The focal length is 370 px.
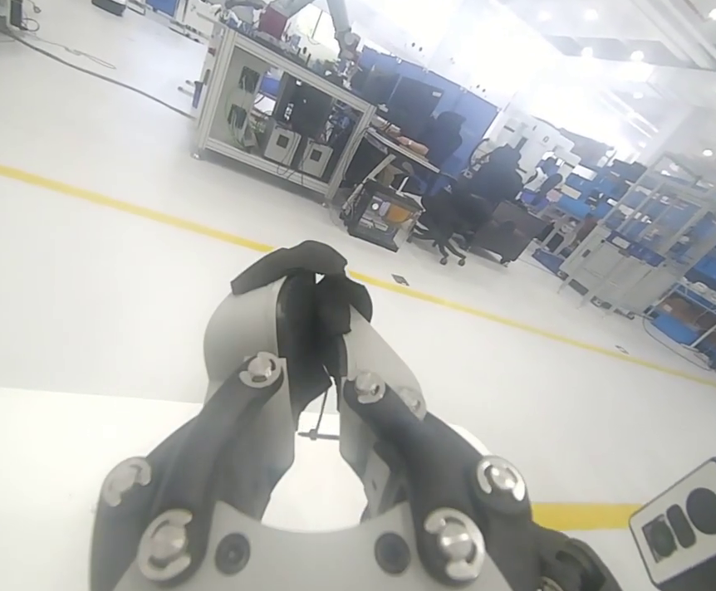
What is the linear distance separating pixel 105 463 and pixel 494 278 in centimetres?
420.3

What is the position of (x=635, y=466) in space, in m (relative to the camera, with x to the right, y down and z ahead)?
(1.529, 0.956, 2.272)

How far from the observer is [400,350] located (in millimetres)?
2018

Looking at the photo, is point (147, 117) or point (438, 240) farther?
point (438, 240)

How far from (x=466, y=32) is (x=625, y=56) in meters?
3.082

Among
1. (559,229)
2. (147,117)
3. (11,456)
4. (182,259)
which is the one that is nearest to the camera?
(11,456)

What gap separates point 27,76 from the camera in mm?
2482

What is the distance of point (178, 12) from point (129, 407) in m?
9.383

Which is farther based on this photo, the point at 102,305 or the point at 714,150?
the point at 714,150

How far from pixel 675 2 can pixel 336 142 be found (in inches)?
303.66

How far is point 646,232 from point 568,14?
5.374 metres

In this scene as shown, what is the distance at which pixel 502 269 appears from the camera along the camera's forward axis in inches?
181.40

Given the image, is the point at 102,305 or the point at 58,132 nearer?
the point at 102,305

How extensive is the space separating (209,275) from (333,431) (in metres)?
1.462

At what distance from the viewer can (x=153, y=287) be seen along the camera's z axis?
144.3cm

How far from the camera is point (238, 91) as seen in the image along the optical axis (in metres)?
2.678

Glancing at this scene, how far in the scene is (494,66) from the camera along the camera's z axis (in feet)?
27.308

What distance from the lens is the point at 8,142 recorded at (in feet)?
5.704

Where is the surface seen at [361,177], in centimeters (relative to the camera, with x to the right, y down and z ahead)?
(0.6, -103.4, 323.1)

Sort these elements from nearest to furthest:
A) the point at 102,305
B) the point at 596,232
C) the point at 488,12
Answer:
the point at 102,305 < the point at 596,232 < the point at 488,12

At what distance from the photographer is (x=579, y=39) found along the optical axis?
7933 millimetres

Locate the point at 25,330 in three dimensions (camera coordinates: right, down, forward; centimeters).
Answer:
(-101.1, 10.7, 102.3)

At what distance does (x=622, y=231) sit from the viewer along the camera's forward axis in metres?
5.379
